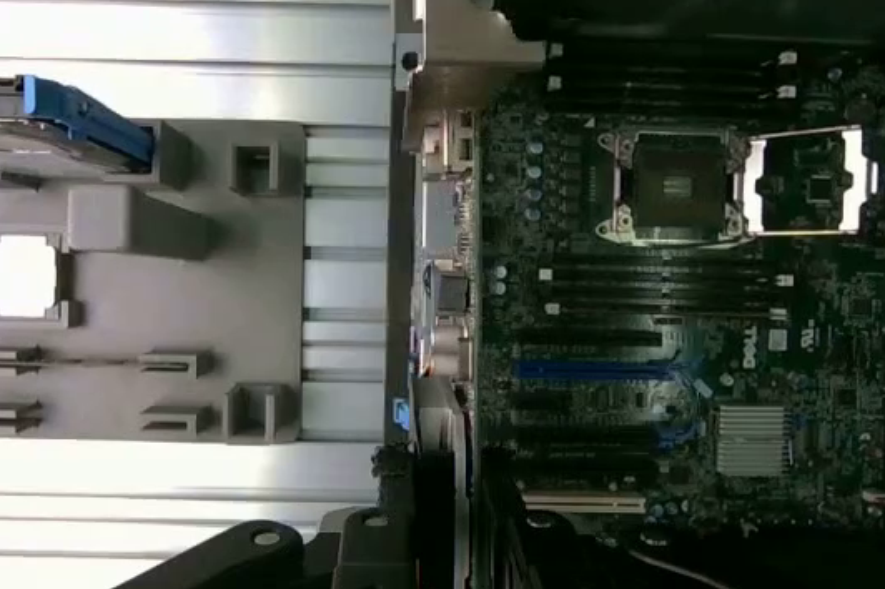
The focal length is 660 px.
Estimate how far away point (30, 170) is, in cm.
39.5
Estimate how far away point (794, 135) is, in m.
0.379
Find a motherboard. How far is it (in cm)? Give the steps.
Location: (684, 232)
Edge pixels: (681, 64), (686, 525)
Span in pixels = sqrt((686 - 681)^2 + (525 - 64)^2) = 461 px
Physical span: about 29.1 cm
Distance = focal length * physical span / span in pixels = 660 * 29.1 / 461 = 41.7 cm
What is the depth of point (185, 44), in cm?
42.7
